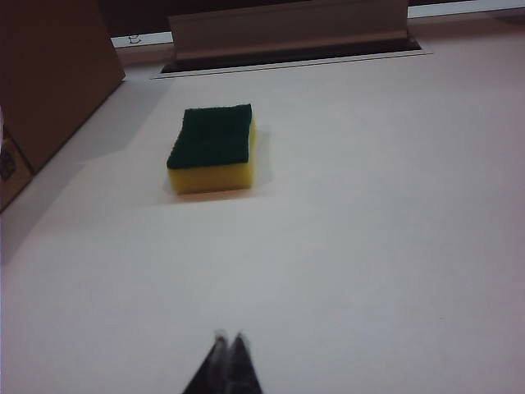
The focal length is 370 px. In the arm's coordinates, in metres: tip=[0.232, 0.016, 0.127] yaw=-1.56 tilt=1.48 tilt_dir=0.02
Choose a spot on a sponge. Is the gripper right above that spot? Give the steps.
Sponge: pixel (210, 158)
Where the gripper would land: below the picture
Error right in the picture ≈ -0.052 m
Error up in the picture ≈ 0.217 m
Picture right, in the arm's axes = (cos(yaw), sin(yaw)) = (cos(-1.56), sin(-1.56)) = (0.011, -1.000)
Picture up, in the arm's axes = (-sin(yaw), cos(yaw)) = (1.000, 0.011)
Move = error right * picture right + error up * picture up = -0.052 * (0.011, -1.000) + 0.217 * (1.000, 0.011) = (0.216, 0.054) m
Target = tip + move = (0.232, 0.016) + (0.216, 0.054) = (0.448, 0.070) m
Distance to move = sqrt(0.216^2 + 0.054^2) = 0.223 m
Lined up (within 0.02 m)? 0.223 >= 0.02, so no
